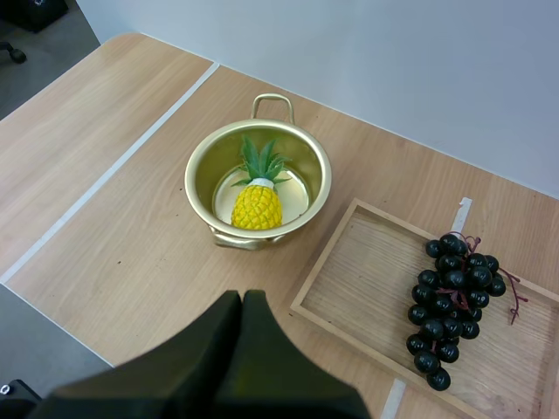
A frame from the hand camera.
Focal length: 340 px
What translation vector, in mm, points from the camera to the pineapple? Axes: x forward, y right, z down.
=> 377, -29, -3
